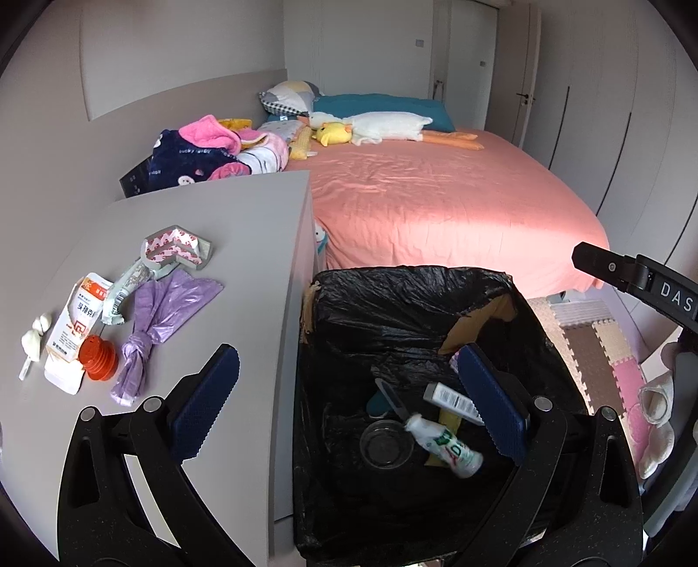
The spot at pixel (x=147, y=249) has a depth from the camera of 8.3 inches.
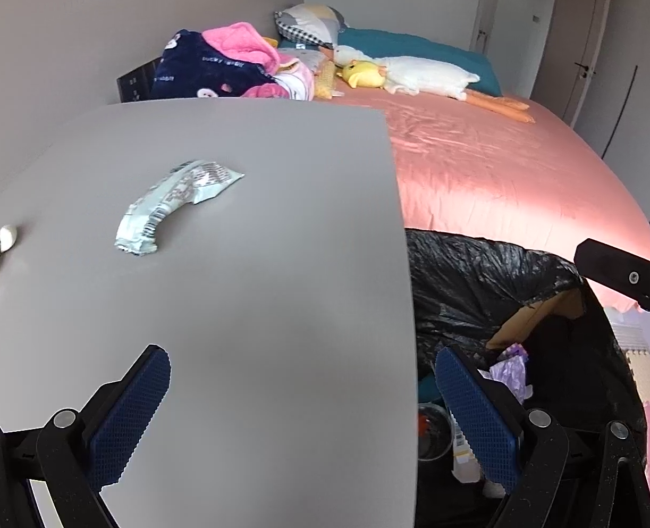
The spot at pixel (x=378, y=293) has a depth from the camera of 8.6 inches.
